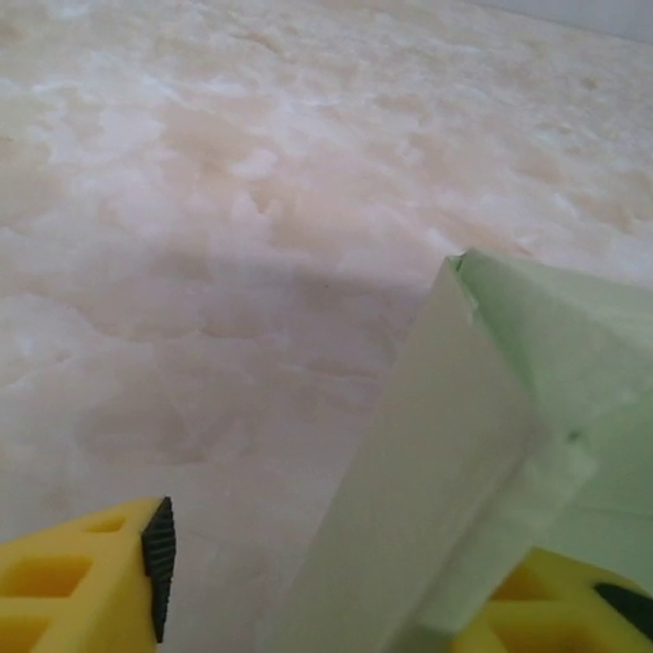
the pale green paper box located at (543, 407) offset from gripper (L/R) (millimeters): right: 26
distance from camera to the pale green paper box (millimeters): 50
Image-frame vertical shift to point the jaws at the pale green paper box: up
